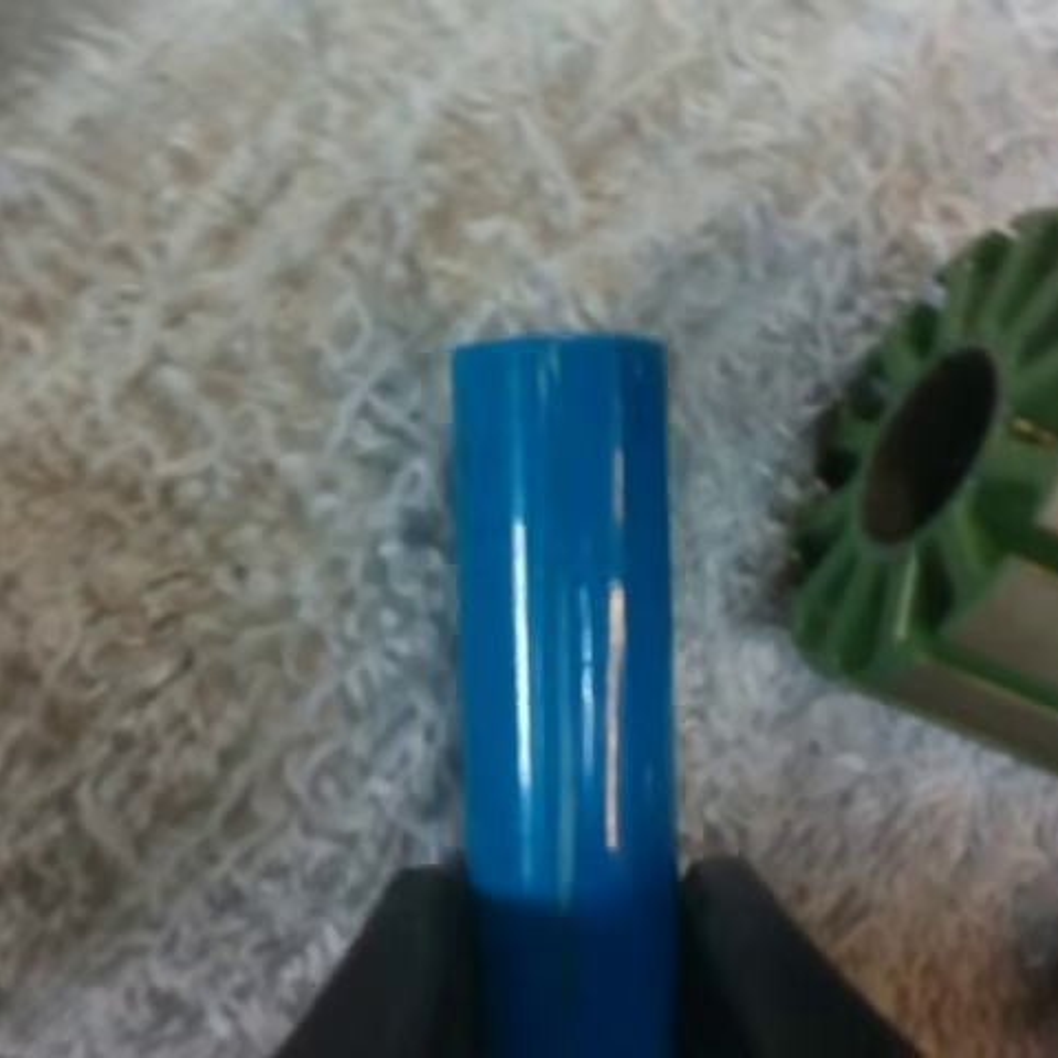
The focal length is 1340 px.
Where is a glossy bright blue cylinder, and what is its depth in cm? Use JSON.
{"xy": [565, 640], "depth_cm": 8.9}
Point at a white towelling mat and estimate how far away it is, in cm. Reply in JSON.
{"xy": [117, 439], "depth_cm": 11.1}
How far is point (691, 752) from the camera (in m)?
0.123
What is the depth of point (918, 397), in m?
0.112
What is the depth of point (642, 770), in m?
0.090
